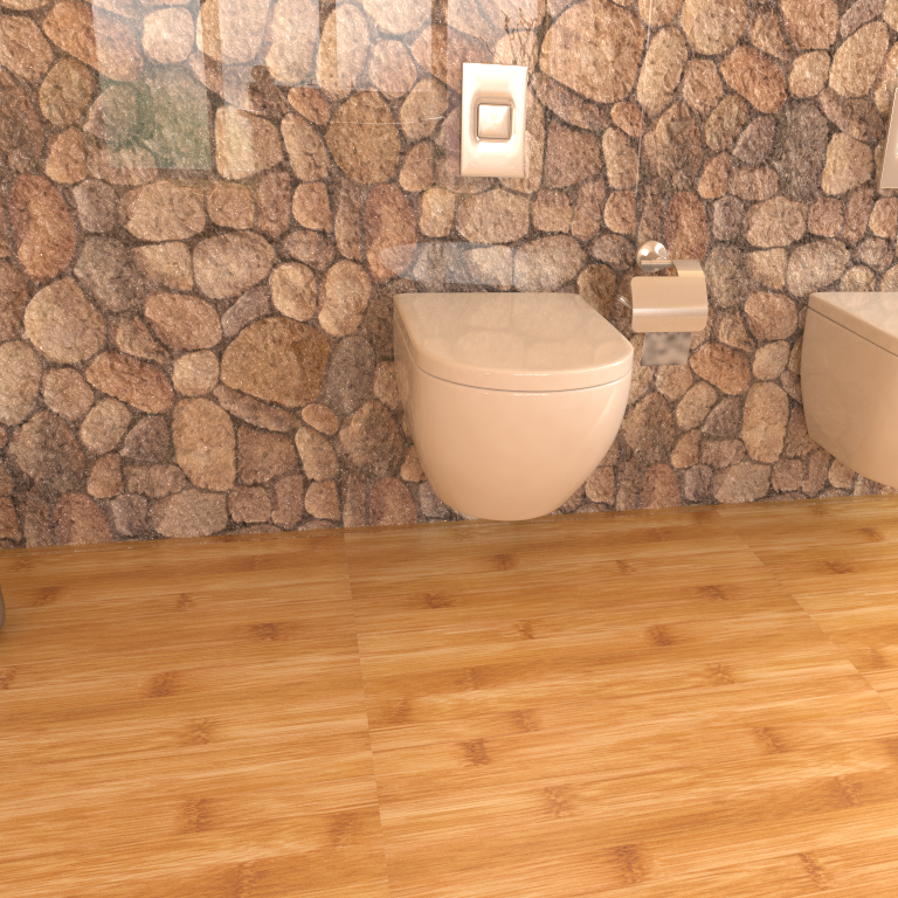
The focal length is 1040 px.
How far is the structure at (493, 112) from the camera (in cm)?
191.4
